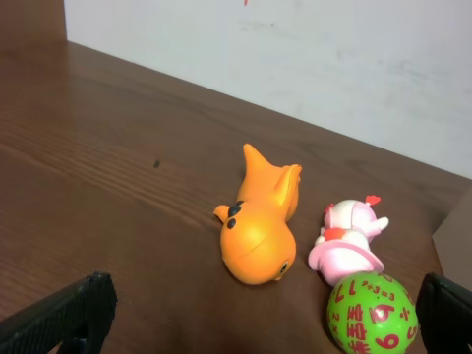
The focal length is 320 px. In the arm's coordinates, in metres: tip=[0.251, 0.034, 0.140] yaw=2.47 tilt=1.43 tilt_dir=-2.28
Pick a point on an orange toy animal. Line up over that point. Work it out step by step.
Orange toy animal: pixel (257, 237)
Where the gripper would land: below the image
Gap right in the image ~ 0.023 m
Gap up in the image ~ 0.123 m
Image right, in the arm's axes = (cos(yaw), sin(yaw)) = (cos(2.47), sin(2.47)) = (-0.783, 0.622)
Image up, in the arm's axes = (-sin(yaw), cos(yaw)) = (-0.622, -0.783)
Move = gap right * image right + gap up * image up = 0.023 * (-0.783, 0.622) + 0.123 * (-0.622, -0.783) = (-0.095, -0.082) m
Goal = tip + move = (0.251, 0.034) + (-0.095, -0.082) = (0.156, -0.048) m
Length of the move = sqrt((-0.095)**2 + (-0.082)**2) = 0.125 m
Already lined up (within 0.02 m)? 0.125 >= 0.02, so no
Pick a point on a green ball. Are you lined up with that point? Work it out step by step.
Green ball: pixel (371, 310)
Where the gripper would land: below the image
Gap right in the image ~ 0.106 m
Gap up in the image ~ 0.073 m
Image right, in the arm's axes = (cos(yaw), sin(yaw)) = (cos(2.47), sin(2.47)) = (-0.783, 0.622)
Image up, in the arm's axes = (-sin(yaw), cos(yaw)) = (-0.622, -0.783)
Move = gap right * image right + gap up * image up = 0.106 * (-0.783, 0.622) + 0.073 * (-0.622, -0.783) = (-0.128, 0.009) m
Goal = tip + move = (0.251, 0.034) + (-0.128, 0.009) = (0.123, 0.043) m
Length of the move = sqrt((-0.128)**2 + 0.009**2) = 0.128 m
Lined up (within 0.02 m)? 0.128 >= 0.02, so no
